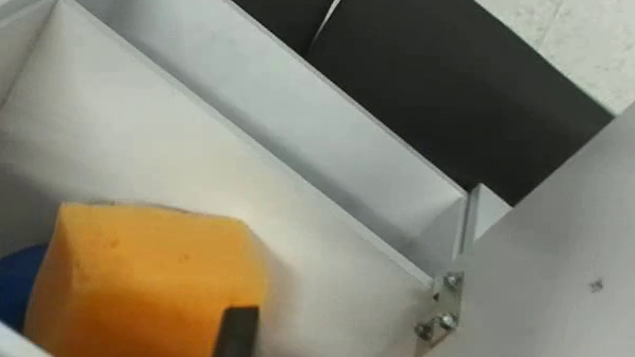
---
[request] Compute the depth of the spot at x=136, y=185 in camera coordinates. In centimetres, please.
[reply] 41.4 cm.
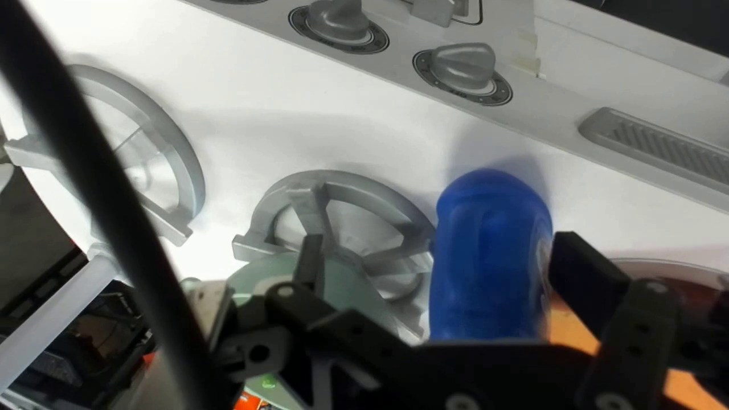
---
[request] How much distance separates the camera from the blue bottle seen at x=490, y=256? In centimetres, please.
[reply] 16.6 cm.
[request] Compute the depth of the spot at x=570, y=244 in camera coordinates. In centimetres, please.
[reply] 14.7 cm.
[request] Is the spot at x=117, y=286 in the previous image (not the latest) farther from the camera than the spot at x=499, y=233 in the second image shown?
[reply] Yes.
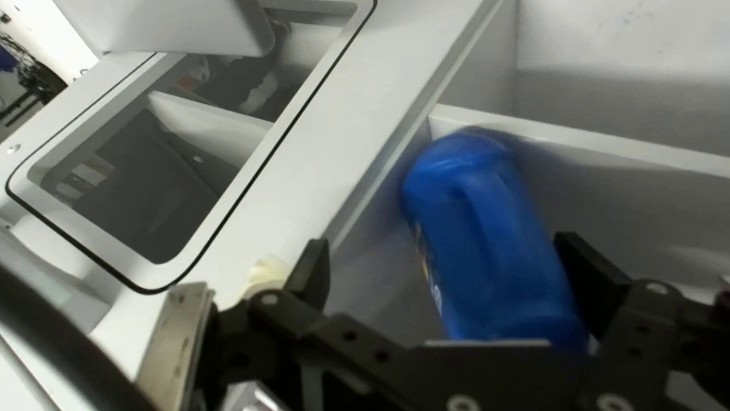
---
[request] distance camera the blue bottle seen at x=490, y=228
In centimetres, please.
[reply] 15.1 cm.
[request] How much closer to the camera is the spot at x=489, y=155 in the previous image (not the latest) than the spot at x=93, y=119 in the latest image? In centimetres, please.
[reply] 6.5 cm.
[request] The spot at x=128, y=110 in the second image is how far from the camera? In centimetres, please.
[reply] 24.5 cm.
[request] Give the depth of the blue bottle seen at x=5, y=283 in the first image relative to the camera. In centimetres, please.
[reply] 43.0 cm.
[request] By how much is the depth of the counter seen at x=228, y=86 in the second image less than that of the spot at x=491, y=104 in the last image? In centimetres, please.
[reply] 4.0 cm.
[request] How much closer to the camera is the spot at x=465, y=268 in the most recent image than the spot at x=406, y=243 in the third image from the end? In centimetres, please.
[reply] 37.2 cm.
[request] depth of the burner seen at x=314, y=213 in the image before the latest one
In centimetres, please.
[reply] 23.8 cm.
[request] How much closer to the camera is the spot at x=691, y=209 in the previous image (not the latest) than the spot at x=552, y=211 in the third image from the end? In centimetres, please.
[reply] 14.2 cm.
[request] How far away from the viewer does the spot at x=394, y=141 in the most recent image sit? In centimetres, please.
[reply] 19.2 cm.
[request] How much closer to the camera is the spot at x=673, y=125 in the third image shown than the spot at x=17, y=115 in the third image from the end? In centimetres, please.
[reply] 15.5 cm.
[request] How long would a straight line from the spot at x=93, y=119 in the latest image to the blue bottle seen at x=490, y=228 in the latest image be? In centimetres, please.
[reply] 26.1 cm.
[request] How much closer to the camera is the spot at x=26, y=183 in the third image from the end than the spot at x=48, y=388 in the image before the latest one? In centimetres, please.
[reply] 89.1 cm.
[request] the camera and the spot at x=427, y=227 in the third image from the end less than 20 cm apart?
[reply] No.
